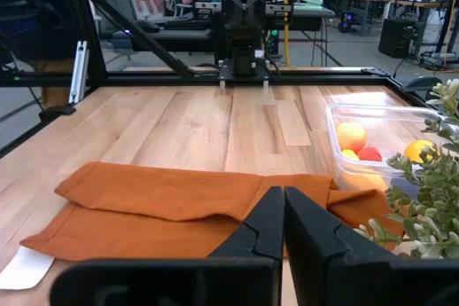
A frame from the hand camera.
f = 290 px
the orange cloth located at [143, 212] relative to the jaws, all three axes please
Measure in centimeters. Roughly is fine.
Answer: Left by 14 centimetres; down by 12 centimetres; forward by 17 centimetres.
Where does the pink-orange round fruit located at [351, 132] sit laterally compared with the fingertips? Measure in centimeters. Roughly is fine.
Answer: Right by 12 centimetres.
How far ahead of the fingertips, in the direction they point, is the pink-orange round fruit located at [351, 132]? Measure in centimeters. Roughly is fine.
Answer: 29 centimetres.
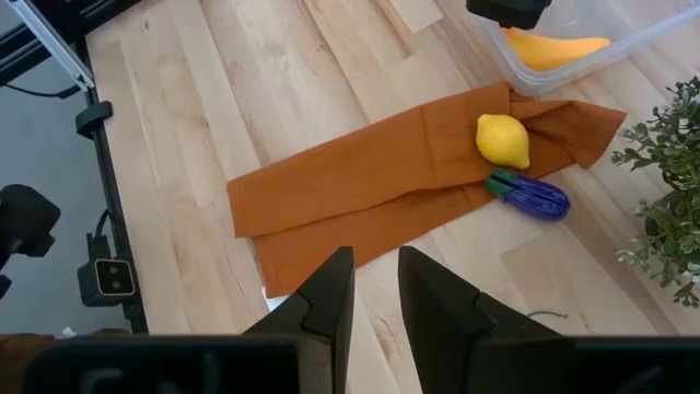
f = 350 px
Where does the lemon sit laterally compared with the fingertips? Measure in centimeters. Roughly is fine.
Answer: Right by 13 centimetres.
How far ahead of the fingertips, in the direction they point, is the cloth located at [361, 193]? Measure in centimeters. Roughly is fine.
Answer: 26 centimetres.
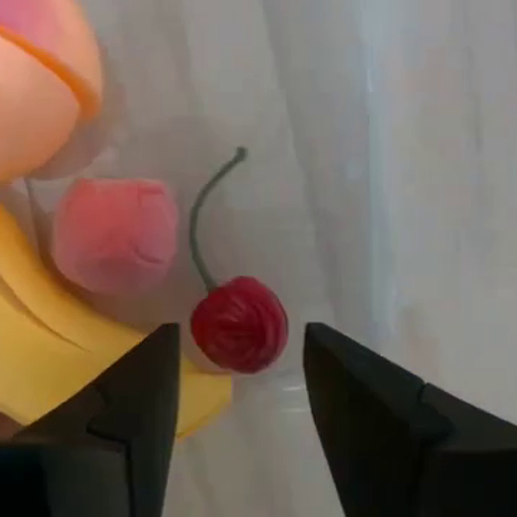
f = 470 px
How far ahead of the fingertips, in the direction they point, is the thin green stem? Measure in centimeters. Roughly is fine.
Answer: 4 centimetres.
